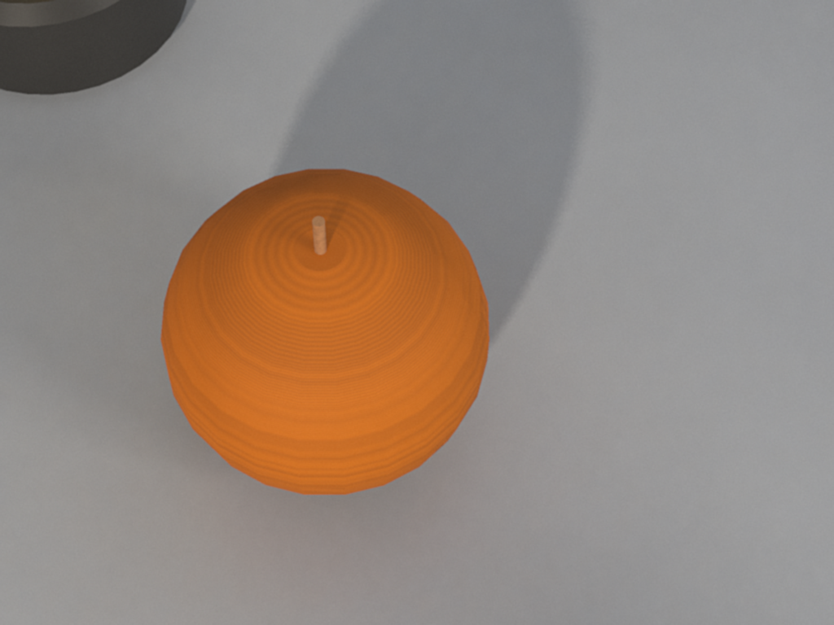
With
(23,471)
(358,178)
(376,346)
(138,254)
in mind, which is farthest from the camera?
(138,254)

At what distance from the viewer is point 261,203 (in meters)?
0.34

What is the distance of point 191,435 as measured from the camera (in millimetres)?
382

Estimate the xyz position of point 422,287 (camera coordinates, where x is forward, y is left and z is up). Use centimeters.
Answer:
(33.3, -0.1, 0.5)

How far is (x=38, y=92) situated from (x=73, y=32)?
0.03m

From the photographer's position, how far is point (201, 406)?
0.34 m

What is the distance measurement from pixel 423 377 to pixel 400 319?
0.043 ft

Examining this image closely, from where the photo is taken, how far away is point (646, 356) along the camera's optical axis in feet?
1.29

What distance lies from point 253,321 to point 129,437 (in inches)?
2.78

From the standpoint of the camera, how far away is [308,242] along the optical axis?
1.087 feet

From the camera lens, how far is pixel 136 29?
1.387 feet

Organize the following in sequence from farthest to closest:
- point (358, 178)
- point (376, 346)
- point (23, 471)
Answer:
point (23, 471) > point (358, 178) > point (376, 346)

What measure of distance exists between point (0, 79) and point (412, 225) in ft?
0.47

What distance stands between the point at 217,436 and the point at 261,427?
14 millimetres

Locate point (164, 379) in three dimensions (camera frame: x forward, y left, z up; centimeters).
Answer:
(39.0, 6.0, -1.6)

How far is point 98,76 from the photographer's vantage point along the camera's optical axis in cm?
42.7

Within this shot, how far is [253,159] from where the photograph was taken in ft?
1.39

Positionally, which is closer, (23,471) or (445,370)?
(445,370)

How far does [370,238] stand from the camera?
33.3 centimetres

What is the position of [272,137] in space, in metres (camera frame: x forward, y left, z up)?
(0.427, 0.038, 0.046)

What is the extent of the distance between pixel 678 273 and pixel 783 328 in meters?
0.03

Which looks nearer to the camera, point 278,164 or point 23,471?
point 23,471
